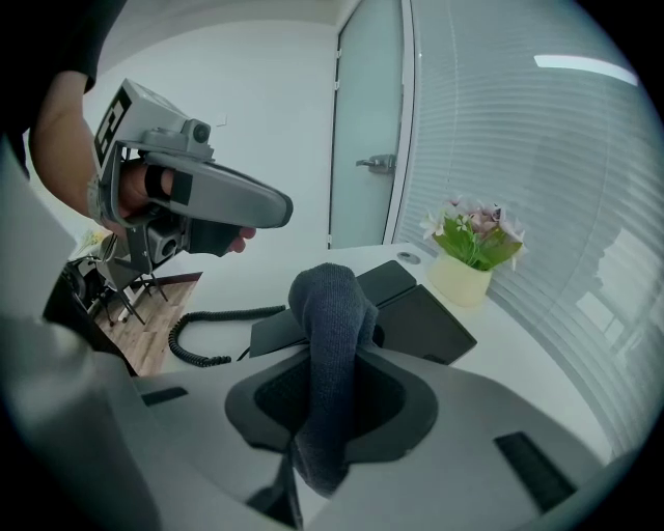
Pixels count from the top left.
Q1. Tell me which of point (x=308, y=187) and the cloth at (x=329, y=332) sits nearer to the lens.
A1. The cloth at (x=329, y=332) is nearer the lens.

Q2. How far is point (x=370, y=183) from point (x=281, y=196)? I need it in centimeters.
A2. Best guess: 74.8 cm.

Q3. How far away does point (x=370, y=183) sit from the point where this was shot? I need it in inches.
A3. Around 28.0 in.

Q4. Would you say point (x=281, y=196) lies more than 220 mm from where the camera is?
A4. no

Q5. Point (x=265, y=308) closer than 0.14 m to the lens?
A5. no

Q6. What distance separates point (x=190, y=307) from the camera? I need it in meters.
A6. The depth is 0.208 m.

